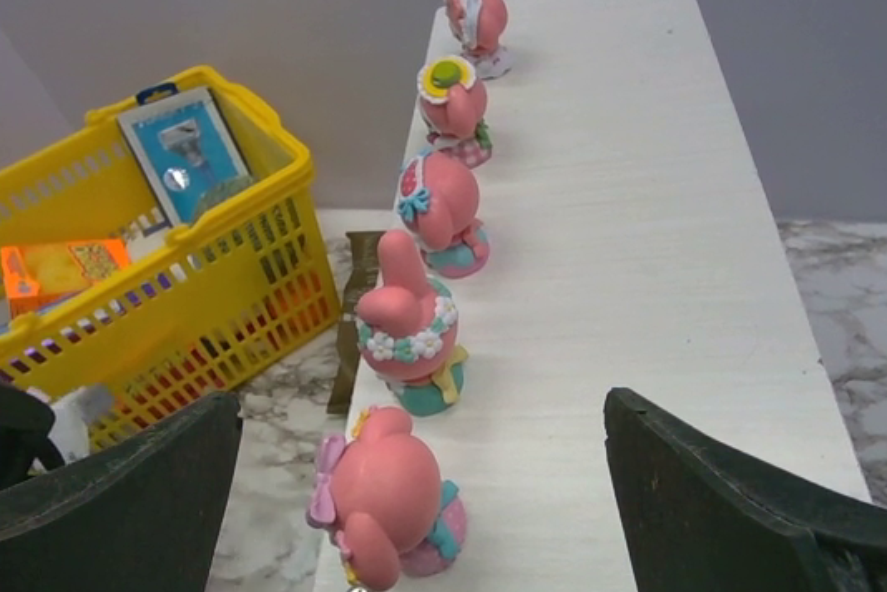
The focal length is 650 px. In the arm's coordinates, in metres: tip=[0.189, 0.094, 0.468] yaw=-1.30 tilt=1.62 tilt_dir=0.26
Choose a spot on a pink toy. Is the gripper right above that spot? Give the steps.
Pink toy: at (382, 503)
Going straight down, the gripper lands at: (488, 586)
Offset right in the image ≈ -0.025 m
Offset up in the image ≈ 0.008 m
Image right, in the arm's axes = (cos(yaw), sin(yaw)) = (cos(-1.30), sin(-1.30)) = (0.267, -0.964)
Image up, in the arm's axes = (-sin(yaw), cos(yaw)) = (0.964, 0.267)
Move = offset right × image right + offset up × image up = -0.025 × (0.267, -0.964) + 0.008 × (0.964, 0.267) = (0.001, 0.026) m
Goal = tip + move = (0.189, 0.094) + (0.001, 0.026) = (0.190, 0.120) m
Distance to move = √(0.001² + 0.026²) = 0.026 m
Lined up (within 0.02 m)? 0.026 ≥ 0.02, so no
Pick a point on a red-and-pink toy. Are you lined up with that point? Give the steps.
Red-and-pink toy: at (475, 9)
Going straight down, the gripper lands at: (488, 586)
Offset right in the image ≈ 0.021 m
Offset up in the image ≈ 0.338 m
Image right, in the arm's axes = (cos(yaw), sin(yaw)) = (cos(-1.30), sin(-1.30)) = (0.267, -0.964)
Image up, in the arm's axes = (-sin(yaw), cos(yaw)) = (0.964, 0.267)
Move = offset right × image right + offset up × image up = 0.021 × (0.267, -0.964) + 0.338 × (0.964, 0.267) = (0.331, 0.070) m
Goal = tip + move = (0.189, 0.094) + (0.331, 0.070) = (0.520, 0.164) m
Distance to move = √(0.331² + 0.070²) = 0.338 m
Lined up (within 0.02 m)? 0.338 ≥ 0.02, so no
